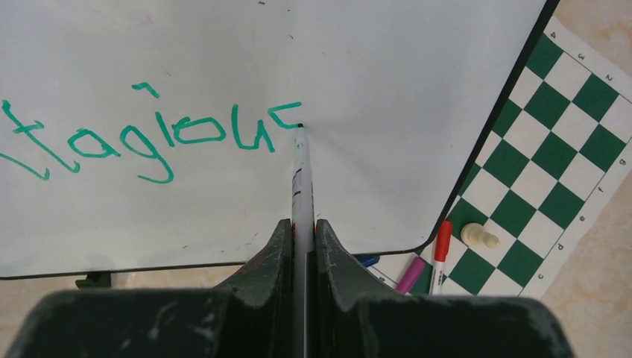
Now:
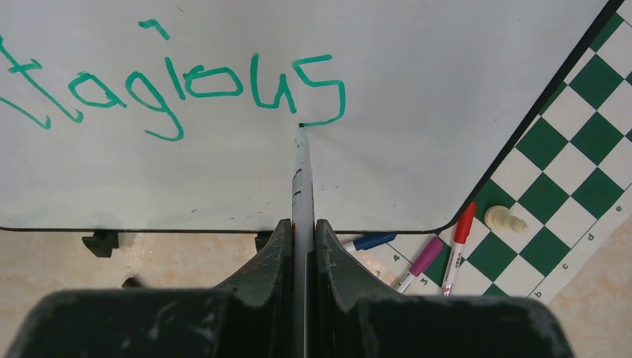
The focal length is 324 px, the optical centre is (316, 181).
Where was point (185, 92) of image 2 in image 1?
[174, 140]
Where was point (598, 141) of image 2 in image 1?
[556, 158]
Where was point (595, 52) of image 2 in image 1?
[543, 79]
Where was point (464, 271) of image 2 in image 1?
[447, 287]
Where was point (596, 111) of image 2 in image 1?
[550, 131]
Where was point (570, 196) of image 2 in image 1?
[537, 210]
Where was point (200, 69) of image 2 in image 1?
[186, 120]
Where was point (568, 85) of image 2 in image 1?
[523, 109]
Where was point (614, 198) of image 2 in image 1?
[577, 209]
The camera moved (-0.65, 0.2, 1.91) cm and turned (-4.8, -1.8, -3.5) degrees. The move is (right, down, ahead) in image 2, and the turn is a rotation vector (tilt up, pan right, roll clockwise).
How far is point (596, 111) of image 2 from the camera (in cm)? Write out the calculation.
Same point in image 1: (550, 131)
Lens distortion: small
With the camera's turn undone = (550, 131) rotated by (4.8, 1.8, 3.5) degrees = (573, 117)
Shift in x = 573 - 596 = -23 px
Pixels from centre = 573 - 316 = 257 px
Depth = (focal length · move right - pixels from centre · move ahead) / shift = (324 · (-0.65) - 257 · 1.91) / (-23) = (-210.6 - 490.87) / (-23) = -701.47 / (-23) = 30.5 cm
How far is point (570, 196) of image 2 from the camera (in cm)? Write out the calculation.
Same point in image 1: (537, 210)
Lens distortion: small
With the camera's turn undone = (537, 210) rotated by (4.8, 1.8, 3.5) degrees = (549, 197)
Shift in x = 549 - 570 = -21 px
Pixels from centre = 549 - 316 = 233 px
Depth = (focal length · move right - pixels from centre · move ahead) / shift = (324 · (-0.65) - 233 · 1.91) / (-21) = (-210.6 - 445.03) / (-21) = -655.63 / (-21) = 31.2 cm
